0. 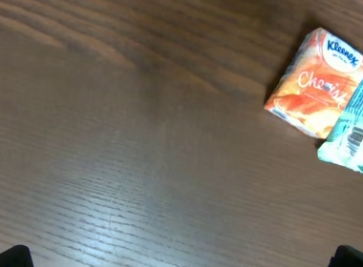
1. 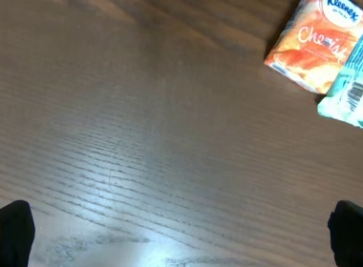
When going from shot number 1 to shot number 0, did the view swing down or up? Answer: up
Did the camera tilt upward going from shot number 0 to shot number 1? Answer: no
